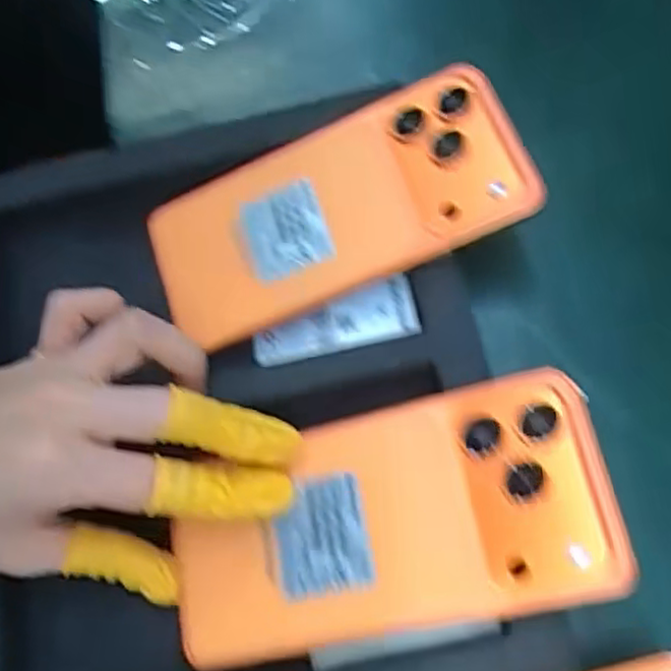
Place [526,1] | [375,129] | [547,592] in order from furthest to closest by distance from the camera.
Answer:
[526,1] > [375,129] > [547,592]

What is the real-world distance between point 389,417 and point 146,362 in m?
0.093

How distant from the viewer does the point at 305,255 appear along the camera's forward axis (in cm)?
29.5

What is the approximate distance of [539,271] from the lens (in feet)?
2.196

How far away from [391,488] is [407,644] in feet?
0.186

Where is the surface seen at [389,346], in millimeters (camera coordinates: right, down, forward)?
(22, 4, 281)

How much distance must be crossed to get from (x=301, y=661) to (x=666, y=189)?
50.9 cm

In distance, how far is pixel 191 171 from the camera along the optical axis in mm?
310

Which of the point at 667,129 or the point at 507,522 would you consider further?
the point at 667,129

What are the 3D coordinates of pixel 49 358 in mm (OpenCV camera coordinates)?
(-109, 8, 268)

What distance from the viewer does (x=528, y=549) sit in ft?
0.792

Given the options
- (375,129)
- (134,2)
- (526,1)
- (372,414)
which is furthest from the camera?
(526,1)

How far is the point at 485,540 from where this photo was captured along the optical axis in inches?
9.74

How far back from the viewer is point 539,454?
0.246m

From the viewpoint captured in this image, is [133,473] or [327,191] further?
[327,191]

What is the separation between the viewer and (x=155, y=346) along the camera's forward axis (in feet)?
0.846

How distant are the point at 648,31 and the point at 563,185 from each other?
14.9 centimetres

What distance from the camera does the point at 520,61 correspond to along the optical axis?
452 millimetres

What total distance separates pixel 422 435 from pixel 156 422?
0.319ft

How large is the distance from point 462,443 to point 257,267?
0.371 feet

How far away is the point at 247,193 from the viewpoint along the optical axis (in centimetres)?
30.3

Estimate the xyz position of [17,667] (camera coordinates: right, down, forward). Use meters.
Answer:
(-0.119, 0.124, 0.271)

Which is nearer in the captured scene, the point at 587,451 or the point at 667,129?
the point at 587,451
